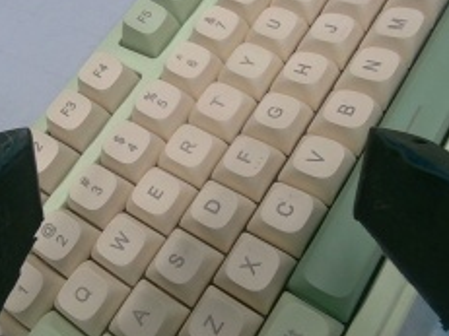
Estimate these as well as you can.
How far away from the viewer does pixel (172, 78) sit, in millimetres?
Around 150 millimetres.
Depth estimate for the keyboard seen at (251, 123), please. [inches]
Around 5.5 inches.
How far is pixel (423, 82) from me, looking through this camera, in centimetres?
Around 13.7 centimetres.
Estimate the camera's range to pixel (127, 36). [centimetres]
Around 16.4 centimetres.
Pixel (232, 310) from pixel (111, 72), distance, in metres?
Around 0.094 metres.
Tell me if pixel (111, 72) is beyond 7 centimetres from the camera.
Yep.
